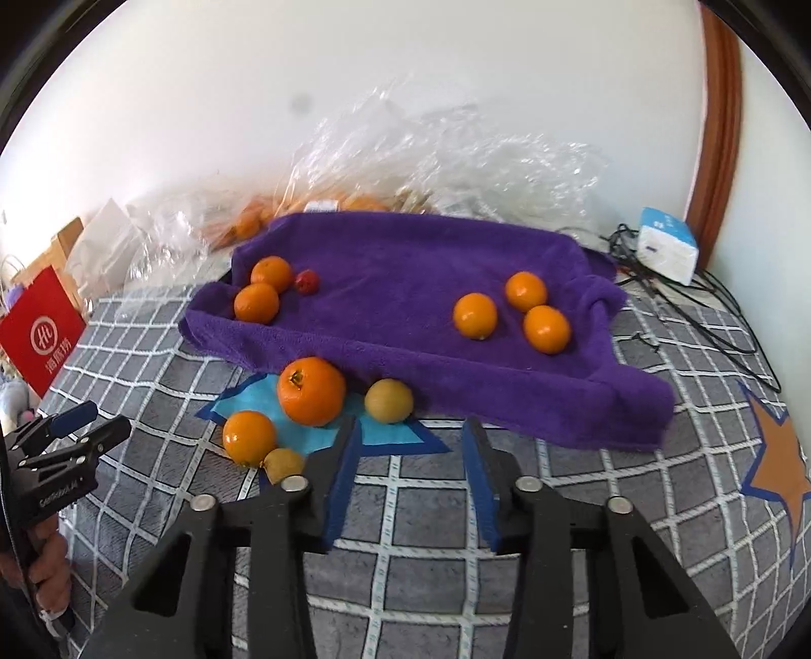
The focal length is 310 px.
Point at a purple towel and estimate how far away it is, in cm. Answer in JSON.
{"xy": [395, 275], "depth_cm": 28.5}
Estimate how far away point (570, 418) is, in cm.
15.6
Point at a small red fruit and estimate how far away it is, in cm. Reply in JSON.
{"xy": [308, 282], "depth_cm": 26.1}
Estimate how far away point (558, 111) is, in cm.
31.9
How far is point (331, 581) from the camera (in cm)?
11.4
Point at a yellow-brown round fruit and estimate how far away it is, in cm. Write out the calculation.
Location: (390, 401)
Opposite edges: (364, 401), (413, 401)
Size in the image = 413 − 364 = 49 px
Real size ≈ 2.7 cm
Depth = focal length × real size / size in the image = 310 × 2.7 / 49 = 17.1 cm
